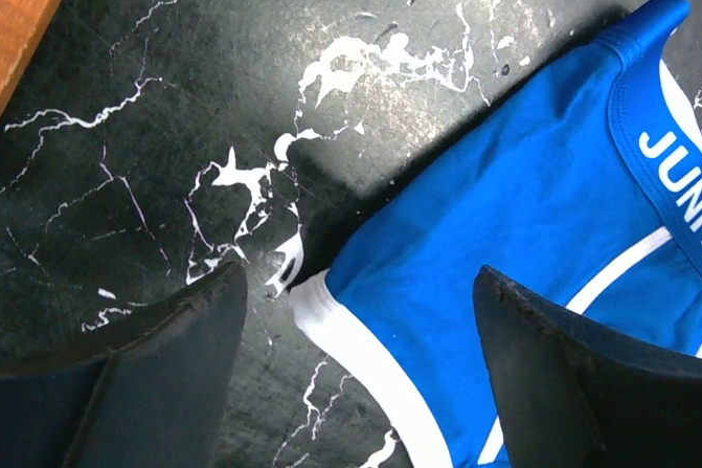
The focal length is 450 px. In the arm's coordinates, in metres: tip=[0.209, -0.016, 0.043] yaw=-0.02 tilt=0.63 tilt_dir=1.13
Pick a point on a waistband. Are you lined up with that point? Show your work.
Waistband: at (671, 159)
Where the gripper would land if it went straight down: (346, 257)
Offset right in the image ≈ 0.147 m
Offset up in the image ≈ 0.028 m
Image right, in the arm's axes = (cos(yaw), sin(yaw)) = (cos(-0.02), sin(-0.02)) = (1.000, -0.020)
Image up, in the arm's axes = (-sin(yaw), cos(yaw)) = (0.020, 1.000)
Move = offset right × image right + offset up × image up = 0.147 × (1.000, -0.020) + 0.028 × (0.020, 1.000) = (0.148, 0.025) m
Goal = tip + move = (0.209, -0.016) + (0.148, 0.025) = (0.357, 0.009) m
Distance to move = √(0.148² + 0.025²) = 0.150 m
Lined up (within 0.02 m)? 0.150 ≥ 0.02, so no
